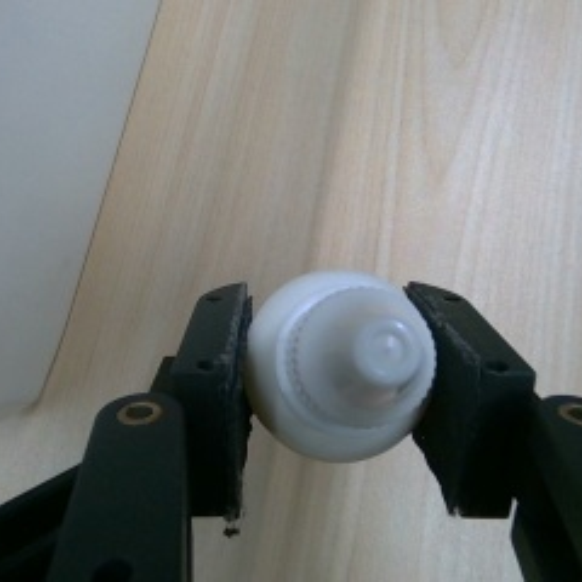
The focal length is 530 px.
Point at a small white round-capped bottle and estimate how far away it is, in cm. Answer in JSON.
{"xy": [338, 377], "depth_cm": 7.9}
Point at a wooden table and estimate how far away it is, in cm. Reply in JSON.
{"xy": [447, 146], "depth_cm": 16.4}
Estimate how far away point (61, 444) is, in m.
0.151
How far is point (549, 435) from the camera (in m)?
0.066
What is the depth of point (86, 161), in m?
0.142
